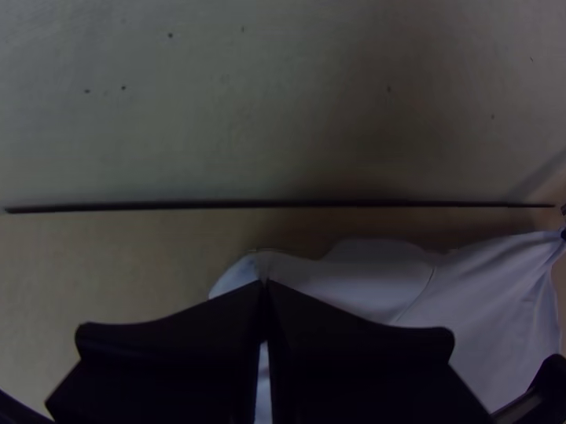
Depth to pixel (343, 118), please. Report lengths in metres.
0.206 meters
I want to know how far pixel (331, 137) is from the camera. Report lengths in metres.
0.224 meters
Does pixel (55, 188) sit beyond the 0.4 meters mark from the camera? Reply YES or NO.
NO
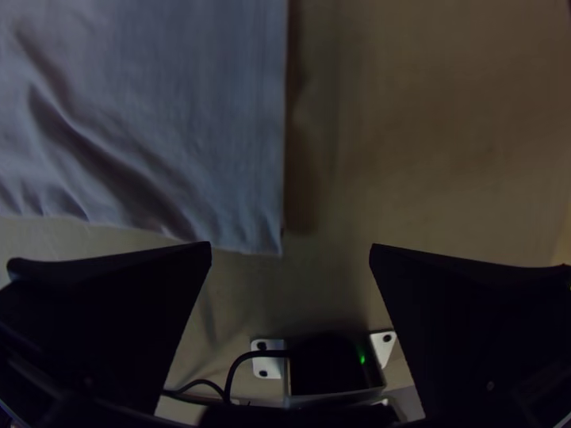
Depth to pixel (411, 380), please. Report lengths in metres.
0.231 meters
I want to know how far pixel (156, 185) is from the camera. Report lengths in metres.
0.148 meters
Does pixel (392, 231) sit beyond the 0.35 meters mark from the camera? Reply YES or NO.
NO
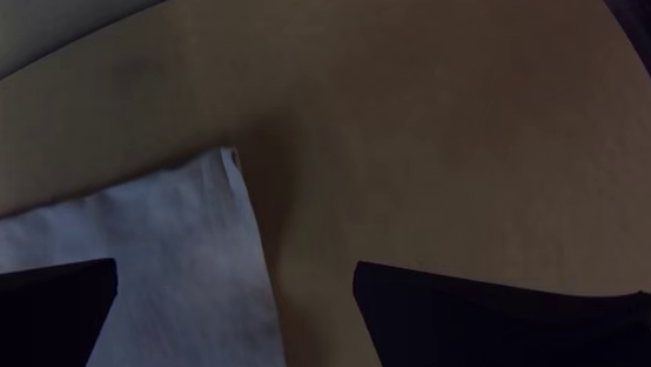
Depth to pixel (119, 215), please. Report lengths in metres.
0.167 meters
I want to know how far pixel (356, 67) is from the camera. Report lengths in metres.
0.194 meters
Does pixel (21, 152) sit beyond the 0.4 meters mark from the camera? Reply YES or NO.
NO
